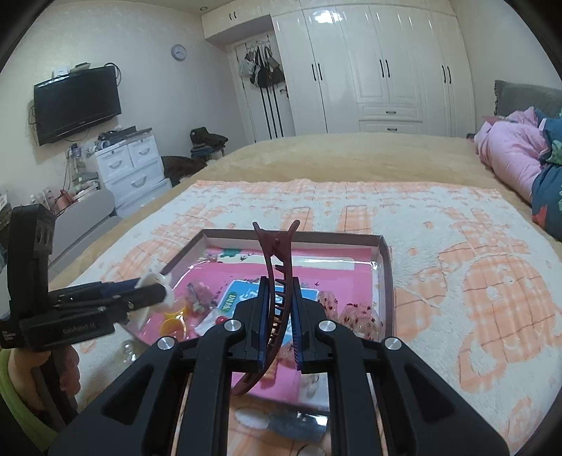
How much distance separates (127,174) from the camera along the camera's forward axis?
1.216 meters

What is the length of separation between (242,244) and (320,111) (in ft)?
8.050

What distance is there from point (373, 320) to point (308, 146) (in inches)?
42.87

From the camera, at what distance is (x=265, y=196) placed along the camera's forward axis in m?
0.547

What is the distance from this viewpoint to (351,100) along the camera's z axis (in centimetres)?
206.3

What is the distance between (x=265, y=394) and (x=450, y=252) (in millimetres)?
313

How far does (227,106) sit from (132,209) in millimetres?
2296

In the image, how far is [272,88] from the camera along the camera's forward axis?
8.870 ft

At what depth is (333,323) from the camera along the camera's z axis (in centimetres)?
7.9

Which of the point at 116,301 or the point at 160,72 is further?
the point at 160,72

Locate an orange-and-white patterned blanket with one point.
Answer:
(474, 281)

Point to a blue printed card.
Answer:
(242, 298)

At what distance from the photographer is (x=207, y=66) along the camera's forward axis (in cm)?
219.8

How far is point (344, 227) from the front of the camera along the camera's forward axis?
1.190ft

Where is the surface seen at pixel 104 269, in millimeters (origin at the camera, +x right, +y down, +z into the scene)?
(-406, 91, 374)

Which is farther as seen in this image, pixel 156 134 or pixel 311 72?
pixel 311 72

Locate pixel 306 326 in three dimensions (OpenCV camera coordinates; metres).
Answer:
(0.011, 0.039, 0.081)

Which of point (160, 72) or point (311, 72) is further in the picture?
point (311, 72)

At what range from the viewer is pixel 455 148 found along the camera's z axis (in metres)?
0.833
